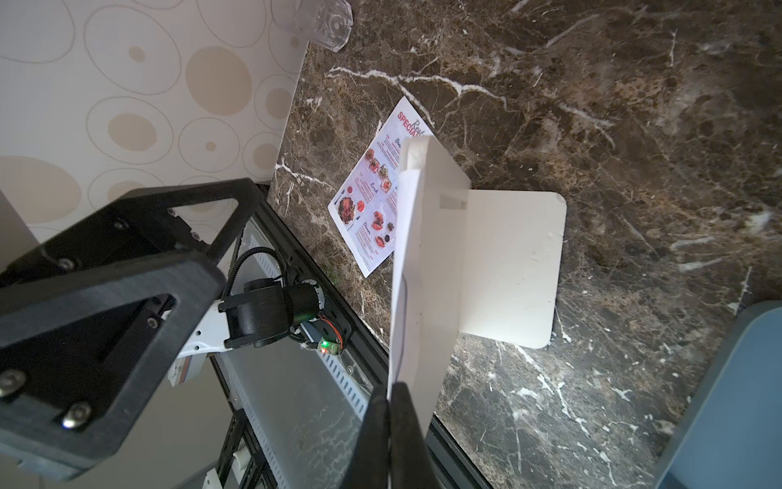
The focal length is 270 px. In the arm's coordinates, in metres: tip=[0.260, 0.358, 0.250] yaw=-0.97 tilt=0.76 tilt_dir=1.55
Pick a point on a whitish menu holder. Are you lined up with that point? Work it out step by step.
Whitish menu holder: pixel (493, 253)
Going straight down, the gripper lands at: (531, 288)
Error right in the picture: about -0.039 m
Error up in the picture: about 0.030 m
Picture right, in the arm's axes = (cos(yaw), sin(yaw)) = (cos(-0.97), sin(-0.97)) = (0.565, -0.825)
Picture up, in the arm's axes = (-sin(yaw), cos(yaw)) = (0.825, 0.565)
Move = error right * picture right + error up * picture up = -0.039 * (0.565, -0.825) + 0.030 * (0.825, 0.565) = (0.003, 0.049) m
Target = tip + move = (0.260, 0.358) + (0.003, 0.049) = (0.263, 0.407) m
Length of the move = sqrt(0.003^2 + 0.049^2) = 0.049 m
Lined up (within 0.02 m)? 0.049 >= 0.02, so no
